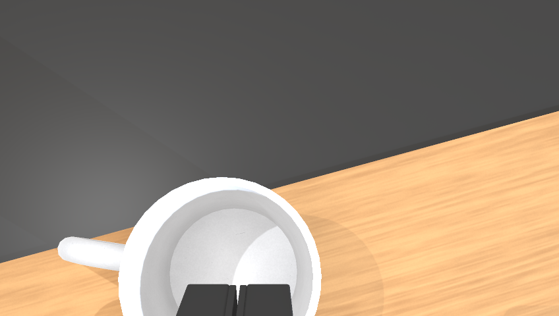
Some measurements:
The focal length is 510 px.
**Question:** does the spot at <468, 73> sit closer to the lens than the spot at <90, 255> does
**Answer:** No.

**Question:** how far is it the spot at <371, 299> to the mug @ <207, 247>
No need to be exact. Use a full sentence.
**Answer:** The estimated distance from the mug @ <207, 247> to the spot at <371, 299> is 9 centimetres.

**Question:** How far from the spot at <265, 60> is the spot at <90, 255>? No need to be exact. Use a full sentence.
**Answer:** As the crow flies, the spot at <90, 255> to the spot at <265, 60> is 16 centimetres.

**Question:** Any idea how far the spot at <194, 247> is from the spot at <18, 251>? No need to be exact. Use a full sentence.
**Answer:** Between the spot at <194, 247> and the spot at <18, 251>, the distance is 10 centimetres.

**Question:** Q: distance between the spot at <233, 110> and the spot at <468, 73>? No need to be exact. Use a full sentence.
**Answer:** The Euclidean distance from the spot at <233, 110> to the spot at <468, 73> measures 14 centimetres.

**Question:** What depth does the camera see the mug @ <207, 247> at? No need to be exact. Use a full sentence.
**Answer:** In this image, the depth of the mug @ <207, 247> is roughly 27 centimetres.

